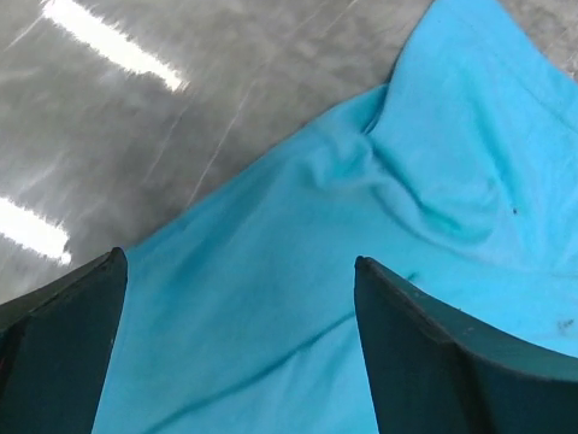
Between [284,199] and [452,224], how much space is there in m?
0.093

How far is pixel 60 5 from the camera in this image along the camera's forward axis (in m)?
0.184

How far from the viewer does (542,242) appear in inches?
11.40

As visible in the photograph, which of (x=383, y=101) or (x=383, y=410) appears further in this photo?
(x=383, y=101)

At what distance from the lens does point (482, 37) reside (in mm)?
247

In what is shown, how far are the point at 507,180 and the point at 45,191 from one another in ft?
0.789

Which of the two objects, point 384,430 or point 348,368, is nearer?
point 384,430

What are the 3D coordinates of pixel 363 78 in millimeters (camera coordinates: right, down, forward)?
(36, -68, 233)

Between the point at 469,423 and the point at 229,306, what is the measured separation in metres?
0.177

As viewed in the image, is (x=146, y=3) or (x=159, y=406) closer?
(x=146, y=3)

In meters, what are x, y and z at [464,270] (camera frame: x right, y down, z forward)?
(0.099, 0.030, 0.275)

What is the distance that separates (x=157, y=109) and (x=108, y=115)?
2.1 cm

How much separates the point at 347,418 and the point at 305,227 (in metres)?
0.120

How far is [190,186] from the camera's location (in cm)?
21.9

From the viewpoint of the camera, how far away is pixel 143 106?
0.204 metres

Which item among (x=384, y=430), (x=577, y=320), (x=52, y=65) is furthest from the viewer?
(x=577, y=320)

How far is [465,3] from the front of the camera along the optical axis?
240mm

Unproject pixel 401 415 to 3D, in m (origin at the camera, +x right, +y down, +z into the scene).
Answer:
(0.024, 0.042, 0.103)

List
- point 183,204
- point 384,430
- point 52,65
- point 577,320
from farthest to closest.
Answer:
point 577,320 → point 183,204 → point 52,65 → point 384,430

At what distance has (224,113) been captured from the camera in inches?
8.51

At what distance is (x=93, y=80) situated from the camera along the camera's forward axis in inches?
7.67

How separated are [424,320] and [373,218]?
0.156m

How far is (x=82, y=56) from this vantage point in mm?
191
